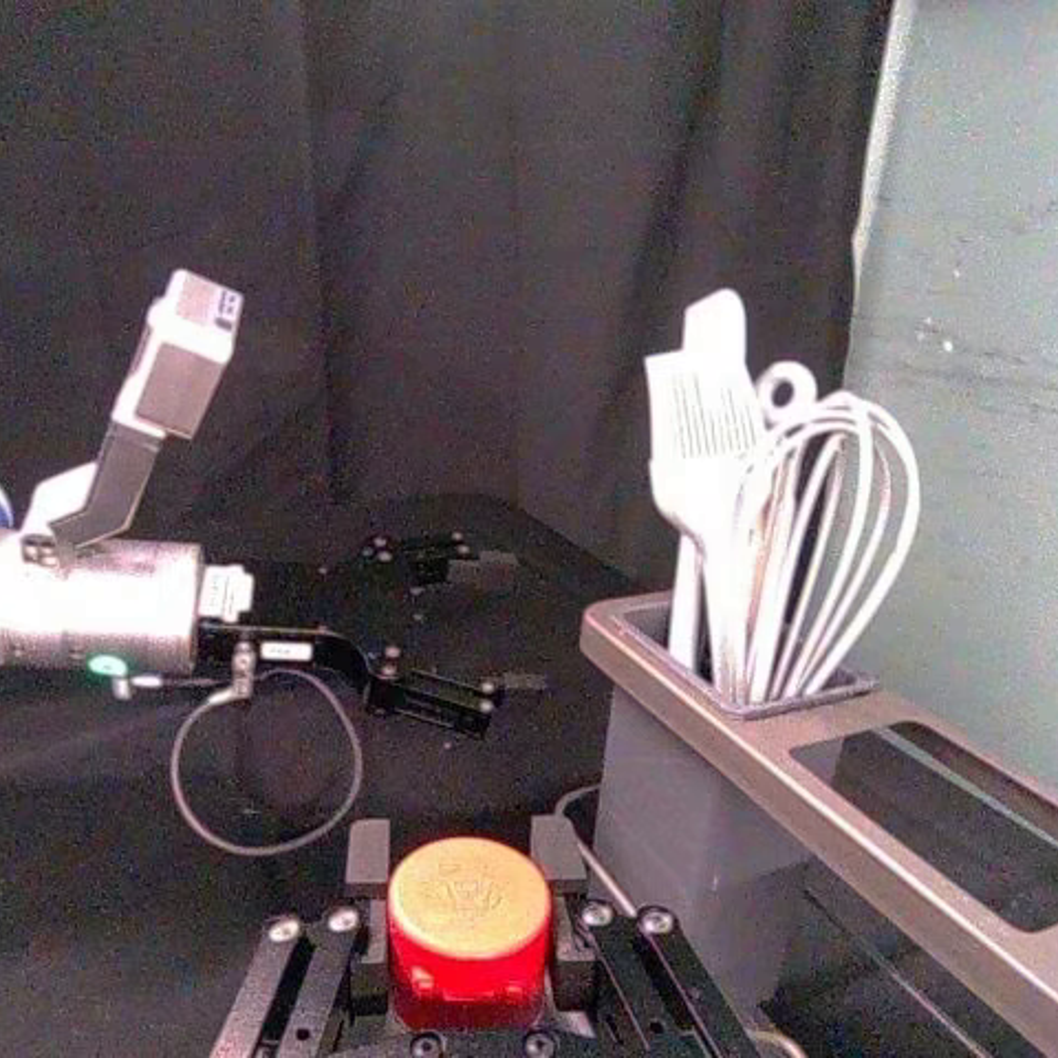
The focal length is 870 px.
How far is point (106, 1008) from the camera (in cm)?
32.2
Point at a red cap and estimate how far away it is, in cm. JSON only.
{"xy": [470, 902], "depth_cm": 12.9}
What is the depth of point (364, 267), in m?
0.747
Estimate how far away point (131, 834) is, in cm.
40.7
